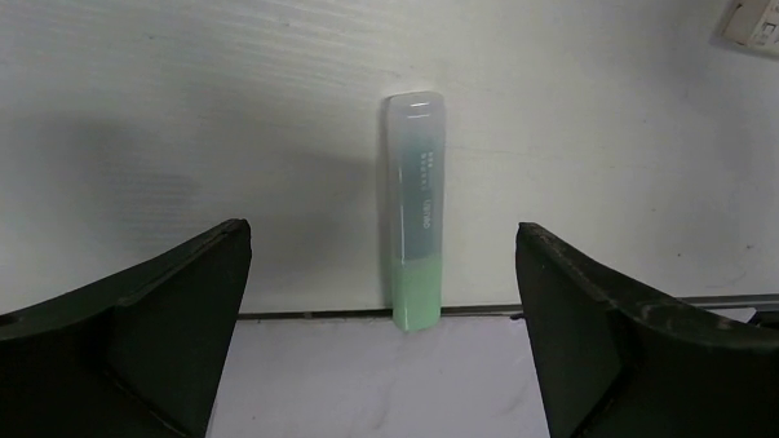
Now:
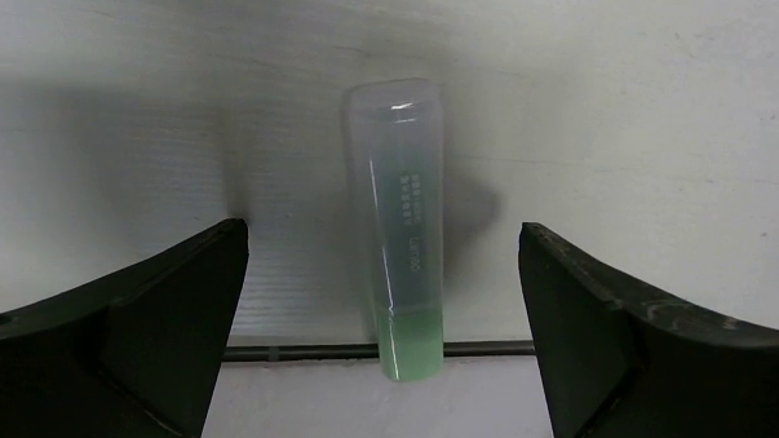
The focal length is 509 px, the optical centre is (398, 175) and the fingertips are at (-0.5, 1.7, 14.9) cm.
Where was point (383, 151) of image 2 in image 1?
[409, 138]
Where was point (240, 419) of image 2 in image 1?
[275, 379]
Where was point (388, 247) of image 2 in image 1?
[404, 208]
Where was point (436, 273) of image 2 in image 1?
[437, 231]
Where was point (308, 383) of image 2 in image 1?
[333, 340]
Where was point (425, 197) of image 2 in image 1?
[436, 170]
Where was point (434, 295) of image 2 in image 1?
[438, 249]
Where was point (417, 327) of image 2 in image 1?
[423, 276]
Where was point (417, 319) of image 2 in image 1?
[424, 268]
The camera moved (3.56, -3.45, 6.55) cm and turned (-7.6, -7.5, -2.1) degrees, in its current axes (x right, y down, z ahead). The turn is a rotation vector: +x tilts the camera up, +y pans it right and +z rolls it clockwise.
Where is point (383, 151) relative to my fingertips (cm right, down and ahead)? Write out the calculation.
Match in image 1: (409, 138)
Lens distortion: small
Without the rotation = (409, 138) rotated by (7.6, 7.5, 2.1) degrees = (480, 70)
Shift in x = 480 − 383 = 97 px
Pixels from centre = 480 − 398 = 82 px
Depth = (focal length × move right − pixels from centre × move ahead) ÷ shift = (509 × 3.56 − 82 × 6.55) ÷ 97 = (1812.04 − 537.1) ÷ 97 = 1274.94 ÷ 97 = 13.1 cm
Right of the camera = (x − centre x) × depth ÷ focal length = (383 − 398) × 13.1 ÷ 509 = -0.4 cm
Down from the camera = (y − centre y) × depth ÷ focal length = (151 − 175) × 13.1 ÷ 509 = -0.6 cm
Offset = (right, down, depth) − fingertips = (-0.4, -0.6, 13.1) − (-0.5, 1.7, 14.9) = (0.1, -2.3, -1.8) cm
Is that point where the fingertips would close? no
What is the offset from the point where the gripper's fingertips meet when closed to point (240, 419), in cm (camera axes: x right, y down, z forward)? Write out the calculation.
Match in image 1: (275, 379)
Lens distortion: small
Without the rotation = (275, 379) rotated by (7.6, 7.5, 2.1) degrees = (342, 297)
Shift in y = 297 − 419 = -122 px
Pixels from centre = 297 − 175 = 122 px
Depth = (focal length × move down − pixels from centre × move ahead) ÷ shift = (509 × (-3.45) − 122 × 6.55) ÷ (-122) = (-1756.05 − 799.1) ÷ (-122) = -2555.15 ÷ (-122) = 20.9 cm
Right of the camera ≈ -6.6 cm
Down from the camera ≈ 10.2 cm
Offset = (right, down, depth) − fingertips = (-6.6, 10.2, 20.9) − (-0.5, 1.7, 14.9) = (-6.1, 8.5, 6.0) cm
Is that point where the fingertips would close? no
